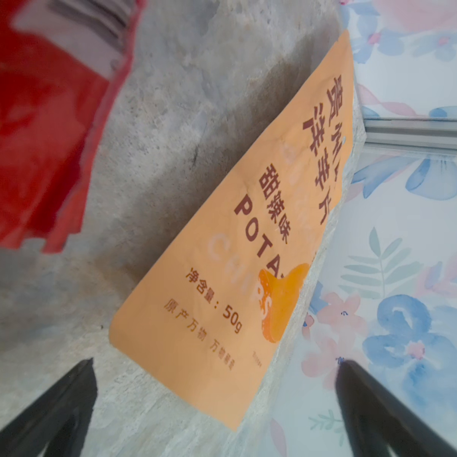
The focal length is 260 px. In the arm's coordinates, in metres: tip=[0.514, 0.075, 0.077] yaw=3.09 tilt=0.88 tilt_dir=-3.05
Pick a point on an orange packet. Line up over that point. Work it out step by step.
Orange packet: at (200, 322)
Going straight down, the gripper lands at: (182, 343)
Error right in the image ≈ 0.011 m
Error up in the image ≈ 0.004 m
Image right, in the arm's axes = (cos(yaw), sin(yaw)) = (cos(3.09), sin(3.09)) = (-0.999, 0.052)
Image up, in the arm's axes = (-sin(yaw), cos(yaw)) = (-0.052, -0.999)
Move = error right · image right + error up · image up = 0.011 · (-0.999, 0.052) + 0.004 · (-0.052, -0.999) = (-0.011, -0.003) m
New position = tip + move = (0.514, 0.075) + (-0.011, -0.003) = (0.503, 0.072) m
Distance to move = √((-0.011)² + (-0.003)²) = 0.011 m
Lined up before the move (within 0.02 m)? 0.011 < 0.02, so yes
